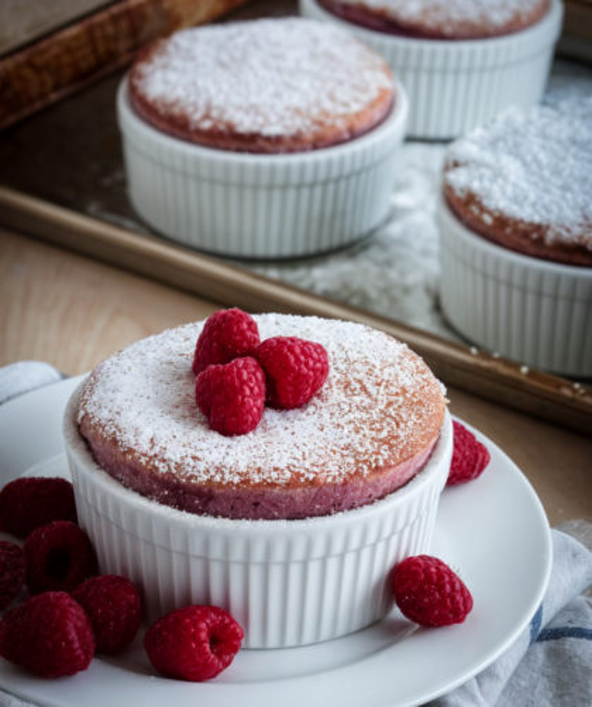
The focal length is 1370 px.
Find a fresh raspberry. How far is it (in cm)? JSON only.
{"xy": [193, 642], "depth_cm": 30.8}
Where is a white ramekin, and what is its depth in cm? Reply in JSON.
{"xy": [258, 554], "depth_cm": 31.6}
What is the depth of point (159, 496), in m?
0.319
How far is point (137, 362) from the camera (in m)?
0.348
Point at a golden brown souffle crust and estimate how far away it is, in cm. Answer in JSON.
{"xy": [285, 444], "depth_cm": 32.1}
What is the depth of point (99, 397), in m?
0.337
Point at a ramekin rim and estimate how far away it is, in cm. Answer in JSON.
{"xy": [245, 524], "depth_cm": 31.2}
